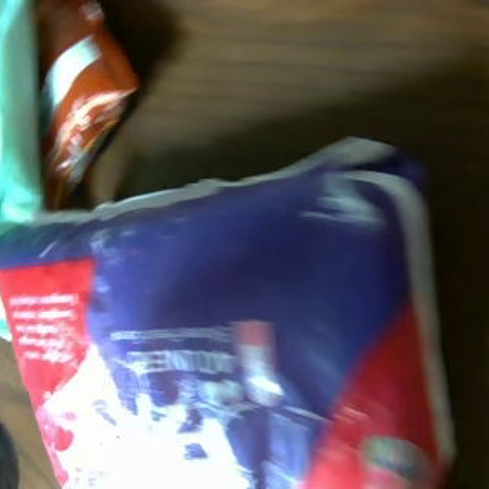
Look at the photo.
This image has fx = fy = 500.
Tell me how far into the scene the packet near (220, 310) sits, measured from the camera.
102 mm

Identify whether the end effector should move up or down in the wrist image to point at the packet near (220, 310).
up

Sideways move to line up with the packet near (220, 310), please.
5 mm left

